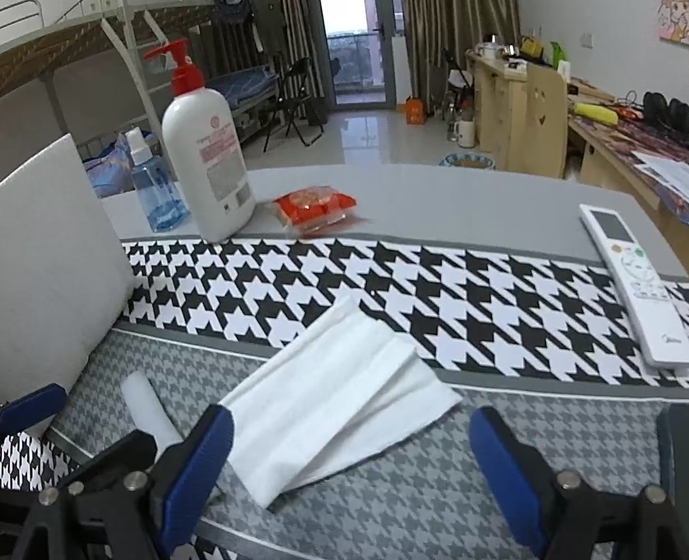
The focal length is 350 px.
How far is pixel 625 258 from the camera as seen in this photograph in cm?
20.8

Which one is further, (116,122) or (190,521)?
(116,122)

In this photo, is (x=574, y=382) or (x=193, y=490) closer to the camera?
(x=193, y=490)

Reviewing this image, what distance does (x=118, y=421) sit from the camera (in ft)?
0.588

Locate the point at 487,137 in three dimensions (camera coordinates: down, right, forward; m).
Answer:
(-1.038, 0.999, 2.146)

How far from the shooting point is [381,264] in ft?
0.857

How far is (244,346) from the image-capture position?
0.218 m

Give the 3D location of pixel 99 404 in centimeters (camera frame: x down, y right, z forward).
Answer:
(8.4, -17.9, 19.1)

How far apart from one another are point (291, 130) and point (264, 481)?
3.551 meters

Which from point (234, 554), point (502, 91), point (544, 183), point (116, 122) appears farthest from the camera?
point (116, 122)

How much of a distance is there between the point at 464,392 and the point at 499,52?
273.2cm

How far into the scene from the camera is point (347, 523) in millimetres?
127

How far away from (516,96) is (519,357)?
1544mm

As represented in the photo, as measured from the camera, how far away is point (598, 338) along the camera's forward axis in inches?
7.15

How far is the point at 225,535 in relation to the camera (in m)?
0.125

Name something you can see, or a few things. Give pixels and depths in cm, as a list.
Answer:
- bench [462, 188]: 34.5 cm
- houndstooth cloth [406, 283]: 24.4 cm

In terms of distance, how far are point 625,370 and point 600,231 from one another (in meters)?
0.138

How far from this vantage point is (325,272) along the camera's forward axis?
10.39 inches
